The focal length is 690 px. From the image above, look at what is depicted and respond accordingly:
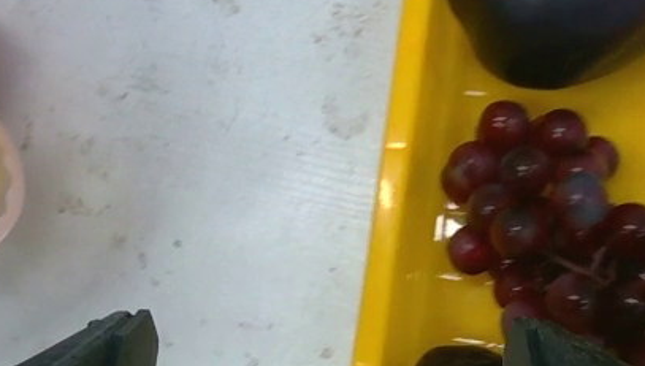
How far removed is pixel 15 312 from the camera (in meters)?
0.37

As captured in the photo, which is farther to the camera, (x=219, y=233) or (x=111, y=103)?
(x=111, y=103)

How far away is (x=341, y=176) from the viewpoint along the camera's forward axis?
0.33m

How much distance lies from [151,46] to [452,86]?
6.44 inches

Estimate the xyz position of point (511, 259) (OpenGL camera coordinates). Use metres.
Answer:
(0.074, -0.030, -0.265)

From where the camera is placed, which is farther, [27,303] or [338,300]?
[27,303]

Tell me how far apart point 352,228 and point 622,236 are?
123 mm

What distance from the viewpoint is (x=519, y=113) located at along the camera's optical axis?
0.27m

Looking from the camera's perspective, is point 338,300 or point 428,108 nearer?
point 428,108

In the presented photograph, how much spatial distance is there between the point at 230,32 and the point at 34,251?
0.16 metres

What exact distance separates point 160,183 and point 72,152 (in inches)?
2.24

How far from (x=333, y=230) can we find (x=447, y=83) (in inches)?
3.36

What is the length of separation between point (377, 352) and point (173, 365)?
0.430ft

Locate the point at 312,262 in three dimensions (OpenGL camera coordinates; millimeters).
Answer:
(-4, -38, -325)

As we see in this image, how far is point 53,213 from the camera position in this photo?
0.37 metres

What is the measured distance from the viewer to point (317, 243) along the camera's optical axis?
0.33 m

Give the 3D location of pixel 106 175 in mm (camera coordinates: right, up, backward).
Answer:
(-113, 4, -366)

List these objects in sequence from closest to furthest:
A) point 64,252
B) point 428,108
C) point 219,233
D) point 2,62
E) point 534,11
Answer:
1. point 534,11
2. point 428,108
3. point 219,233
4. point 64,252
5. point 2,62

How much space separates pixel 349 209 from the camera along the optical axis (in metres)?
0.33

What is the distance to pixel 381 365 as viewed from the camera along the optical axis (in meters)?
0.25

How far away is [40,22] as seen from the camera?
39.6 centimetres

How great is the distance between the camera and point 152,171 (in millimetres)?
358

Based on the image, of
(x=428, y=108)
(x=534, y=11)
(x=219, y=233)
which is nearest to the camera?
(x=534, y=11)
